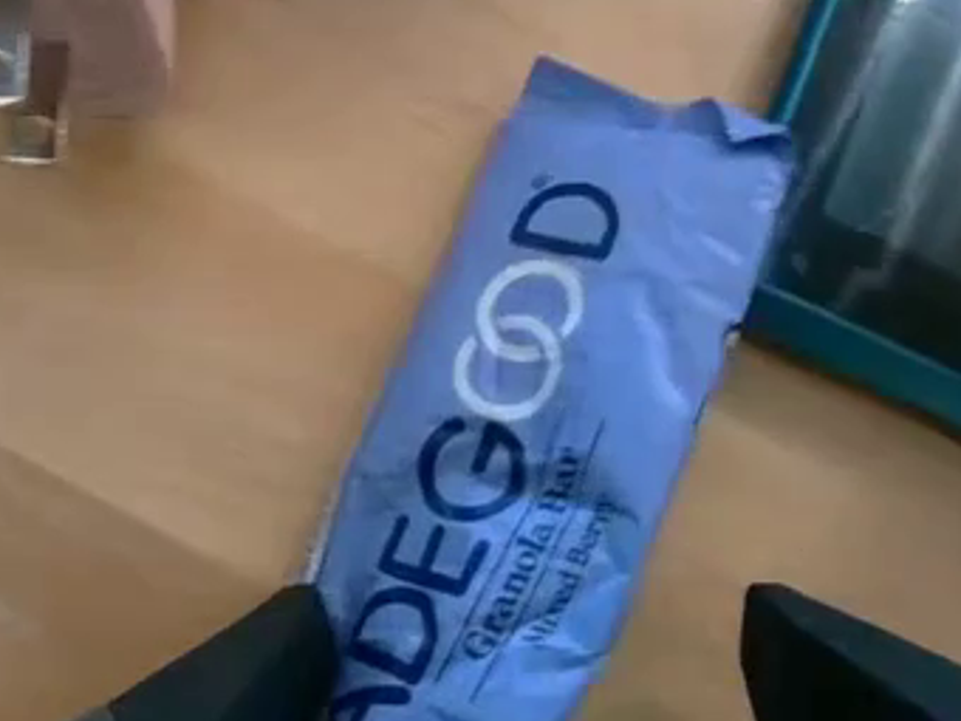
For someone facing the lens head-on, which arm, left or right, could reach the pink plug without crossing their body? Right
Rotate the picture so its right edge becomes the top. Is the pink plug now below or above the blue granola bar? Below
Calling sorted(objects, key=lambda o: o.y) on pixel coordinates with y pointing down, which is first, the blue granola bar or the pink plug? The pink plug
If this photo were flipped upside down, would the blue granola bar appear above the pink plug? Yes
